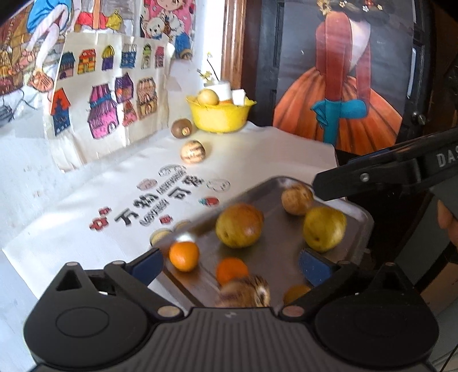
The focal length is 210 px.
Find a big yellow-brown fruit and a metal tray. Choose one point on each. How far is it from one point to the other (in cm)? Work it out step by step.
Big yellow-brown fruit: pixel (239, 225), depth ≈ 23.4 cm
Metal tray: pixel (275, 255), depth ≈ 25.7 cm
Offset in the image plane ≈ 6.2 cm
Depth offset = 25.7 − 23.4 = 2.3 cm
Total distance = √(offset in the image plane² + depth offset²) = √(6.2² + 2.3²) = 6.6 cm
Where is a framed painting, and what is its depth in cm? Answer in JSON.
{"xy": [341, 86], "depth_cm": 71.8}
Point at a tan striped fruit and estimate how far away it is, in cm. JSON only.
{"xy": [297, 198], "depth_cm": 30.0}
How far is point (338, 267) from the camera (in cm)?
9.1
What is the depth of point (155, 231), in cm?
27.7
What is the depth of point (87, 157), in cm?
33.6
